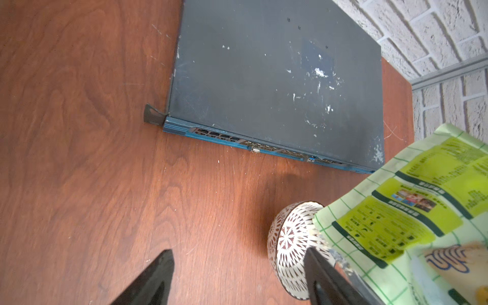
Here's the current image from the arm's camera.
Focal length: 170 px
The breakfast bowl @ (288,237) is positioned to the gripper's right.
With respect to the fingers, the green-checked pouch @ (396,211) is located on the right.
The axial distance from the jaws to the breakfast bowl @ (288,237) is 11.5 cm.
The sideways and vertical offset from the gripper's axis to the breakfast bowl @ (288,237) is 7.1 cm to the right and 12.8 cm down.
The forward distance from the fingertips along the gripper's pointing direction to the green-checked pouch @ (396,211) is 8.1 cm.
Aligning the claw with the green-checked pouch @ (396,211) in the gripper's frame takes 17.3 cm to the right and 4.7 cm down.
